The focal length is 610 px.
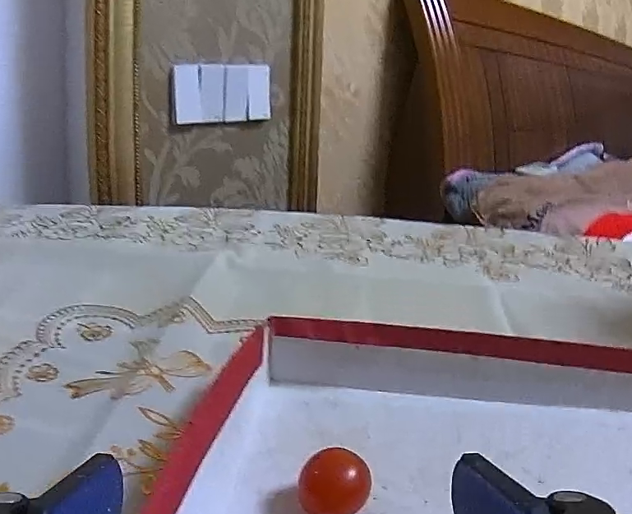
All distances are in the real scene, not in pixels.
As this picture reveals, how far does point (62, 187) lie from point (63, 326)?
60.9cm

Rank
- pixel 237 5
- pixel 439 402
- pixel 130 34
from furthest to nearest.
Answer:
pixel 237 5 → pixel 130 34 → pixel 439 402

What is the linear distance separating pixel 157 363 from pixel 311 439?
3.74 inches

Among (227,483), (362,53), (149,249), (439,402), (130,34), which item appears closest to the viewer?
(227,483)

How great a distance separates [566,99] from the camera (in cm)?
151.2

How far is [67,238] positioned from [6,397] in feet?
0.87

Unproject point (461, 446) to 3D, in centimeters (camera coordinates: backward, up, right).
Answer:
(-25.8, -8.2, 6.5)

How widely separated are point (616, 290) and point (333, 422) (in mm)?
310

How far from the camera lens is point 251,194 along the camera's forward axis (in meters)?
1.02

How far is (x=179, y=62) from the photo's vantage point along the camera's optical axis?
0.87m

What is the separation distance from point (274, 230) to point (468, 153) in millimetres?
767

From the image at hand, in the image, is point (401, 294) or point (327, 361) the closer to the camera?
point (327, 361)

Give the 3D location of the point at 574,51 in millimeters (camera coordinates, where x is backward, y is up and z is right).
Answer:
(-1541, 581, 714)

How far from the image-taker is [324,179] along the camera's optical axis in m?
1.16

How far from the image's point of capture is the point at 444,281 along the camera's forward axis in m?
0.45

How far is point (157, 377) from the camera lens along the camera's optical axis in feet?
0.96

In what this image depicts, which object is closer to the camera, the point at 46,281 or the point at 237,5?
the point at 46,281

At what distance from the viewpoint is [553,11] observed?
156.9 cm

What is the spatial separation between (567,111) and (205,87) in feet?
3.43

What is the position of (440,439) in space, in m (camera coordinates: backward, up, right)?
(-0.262, -0.080, 0.056)

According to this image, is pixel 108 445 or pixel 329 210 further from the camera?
pixel 329 210

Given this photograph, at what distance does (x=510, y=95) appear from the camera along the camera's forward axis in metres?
1.33

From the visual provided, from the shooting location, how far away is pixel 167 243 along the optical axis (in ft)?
1.67
